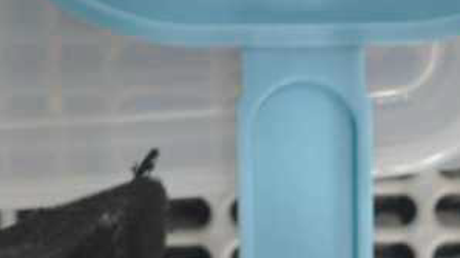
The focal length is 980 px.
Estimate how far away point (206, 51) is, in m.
0.187
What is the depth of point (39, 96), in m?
0.188
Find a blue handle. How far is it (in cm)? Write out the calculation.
Position in the image: (298, 251)
Edge pixels: (239, 257), (372, 255)
Span in the image = sqrt((372 - 239)**2 + (257 - 255)**2) = 133 px
Physical span ~ 2.6 cm
Distance from the camera = focal length * physical span / span in the image = 980 * 2.6 / 133 = 19.2 cm
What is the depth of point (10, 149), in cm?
19.0
